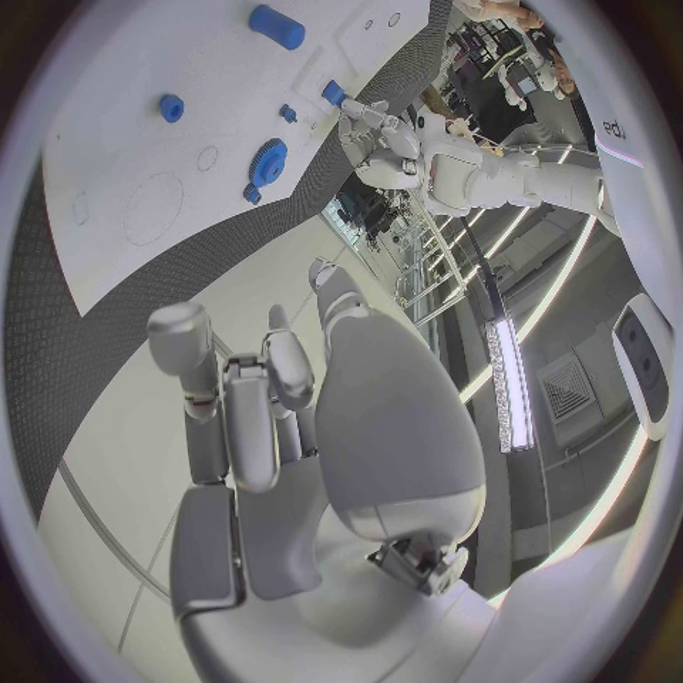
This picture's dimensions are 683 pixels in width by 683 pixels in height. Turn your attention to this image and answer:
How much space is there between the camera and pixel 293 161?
271 millimetres

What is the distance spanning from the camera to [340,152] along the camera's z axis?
1.315 feet

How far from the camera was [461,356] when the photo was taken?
2.04 metres

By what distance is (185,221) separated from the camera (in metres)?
0.16

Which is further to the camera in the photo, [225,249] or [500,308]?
[500,308]

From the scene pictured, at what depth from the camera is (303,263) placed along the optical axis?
894 mm

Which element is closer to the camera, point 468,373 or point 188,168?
point 188,168

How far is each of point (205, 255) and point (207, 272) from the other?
0.05 metres

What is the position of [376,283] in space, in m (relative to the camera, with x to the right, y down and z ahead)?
(0.252, -0.283, 1.151)

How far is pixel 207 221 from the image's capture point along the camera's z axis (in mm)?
196

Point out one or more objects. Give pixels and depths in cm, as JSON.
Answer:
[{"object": "blue gear", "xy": [266, 160], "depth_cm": 19.2}]

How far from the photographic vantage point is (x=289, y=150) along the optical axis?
234 mm

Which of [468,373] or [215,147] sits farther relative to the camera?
[468,373]

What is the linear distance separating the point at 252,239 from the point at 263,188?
135mm

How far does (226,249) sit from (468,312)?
9.126 ft

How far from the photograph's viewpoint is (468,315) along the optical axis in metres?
2.21

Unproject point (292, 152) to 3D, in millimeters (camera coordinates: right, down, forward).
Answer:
(-69, -240, 245)

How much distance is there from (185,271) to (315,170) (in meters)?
0.33
